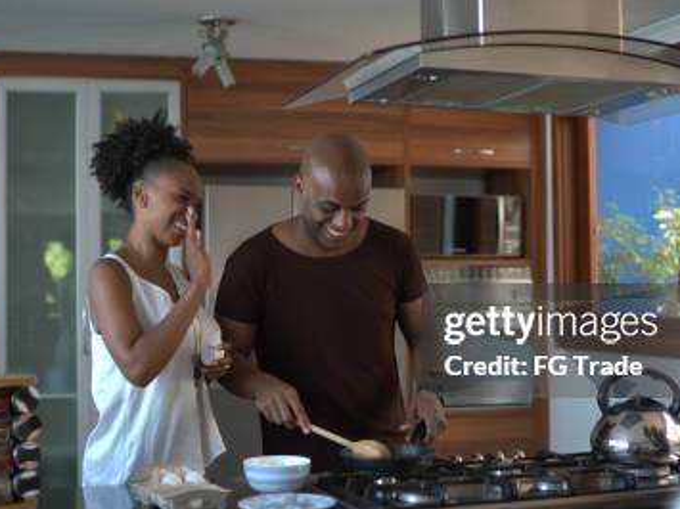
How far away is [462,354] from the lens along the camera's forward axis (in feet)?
12.3

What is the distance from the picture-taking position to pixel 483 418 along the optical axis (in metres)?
5.18

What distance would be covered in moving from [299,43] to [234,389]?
266 cm

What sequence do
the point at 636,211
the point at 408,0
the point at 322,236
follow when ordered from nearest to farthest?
the point at 322,236 → the point at 408,0 → the point at 636,211

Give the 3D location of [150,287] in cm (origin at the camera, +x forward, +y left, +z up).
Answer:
(207, 39, -7)

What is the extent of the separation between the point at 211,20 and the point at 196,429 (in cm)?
243

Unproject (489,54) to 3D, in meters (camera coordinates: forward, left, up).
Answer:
(1.98, -0.29, 0.40)

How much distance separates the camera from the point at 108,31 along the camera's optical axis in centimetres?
432

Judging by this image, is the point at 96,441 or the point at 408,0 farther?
the point at 408,0

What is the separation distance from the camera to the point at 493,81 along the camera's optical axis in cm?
212

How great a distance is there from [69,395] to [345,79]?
2.94 m

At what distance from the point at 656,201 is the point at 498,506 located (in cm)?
324

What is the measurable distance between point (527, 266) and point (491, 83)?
320 cm

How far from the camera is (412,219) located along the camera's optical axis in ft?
16.6

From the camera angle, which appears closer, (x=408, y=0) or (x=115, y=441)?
(x=115, y=441)

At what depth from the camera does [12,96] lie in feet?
15.1

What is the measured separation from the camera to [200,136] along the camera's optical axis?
15.5 ft

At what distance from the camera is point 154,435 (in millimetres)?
2022

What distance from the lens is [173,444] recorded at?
2037 mm

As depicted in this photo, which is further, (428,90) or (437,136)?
(437,136)

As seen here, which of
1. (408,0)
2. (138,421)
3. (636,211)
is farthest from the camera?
(636,211)

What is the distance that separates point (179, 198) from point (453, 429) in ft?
10.7

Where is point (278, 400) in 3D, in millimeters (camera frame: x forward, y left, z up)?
(2111, 129, -307)
